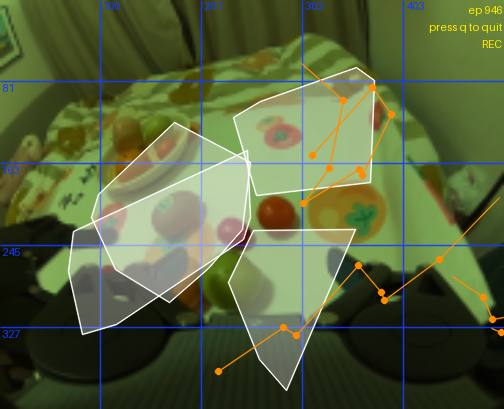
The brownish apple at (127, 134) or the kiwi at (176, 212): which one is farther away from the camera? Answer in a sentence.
When the brownish apple at (127, 134) and the kiwi at (176, 212) are compared by camera distance, the farther is the brownish apple.
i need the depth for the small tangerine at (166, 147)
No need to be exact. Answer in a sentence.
The small tangerine at (166, 147) appears at a camera distance of 0.35 metres.
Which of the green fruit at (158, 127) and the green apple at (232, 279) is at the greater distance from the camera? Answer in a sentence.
Of the green fruit at (158, 127) and the green apple at (232, 279), the more remote from the camera is the green fruit.
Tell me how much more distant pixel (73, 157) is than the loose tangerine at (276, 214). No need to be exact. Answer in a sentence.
The depth of pixel (73, 157) exceeds that of the loose tangerine at (276, 214) by 0.69 metres.
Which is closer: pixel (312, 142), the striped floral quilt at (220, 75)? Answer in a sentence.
Comparing pixel (312, 142) with the striped floral quilt at (220, 75), the nearer to the camera is pixel (312, 142).
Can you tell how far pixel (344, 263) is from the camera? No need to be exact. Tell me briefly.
The camera sees pixel (344, 263) at a depth of 0.11 metres.
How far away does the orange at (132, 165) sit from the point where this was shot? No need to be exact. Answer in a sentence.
In this image, the depth of the orange at (132, 165) is roughly 0.32 metres.
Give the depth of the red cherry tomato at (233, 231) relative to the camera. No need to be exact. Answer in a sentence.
In camera coordinates, the red cherry tomato at (233, 231) has a depth of 0.24 metres.
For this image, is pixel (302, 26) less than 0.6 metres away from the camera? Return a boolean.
False
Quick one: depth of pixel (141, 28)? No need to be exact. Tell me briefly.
The camera sees pixel (141, 28) at a depth of 1.01 metres.
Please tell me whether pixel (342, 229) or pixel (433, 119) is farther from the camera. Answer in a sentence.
Of pixel (342, 229) and pixel (433, 119), the more remote from the camera is pixel (433, 119).
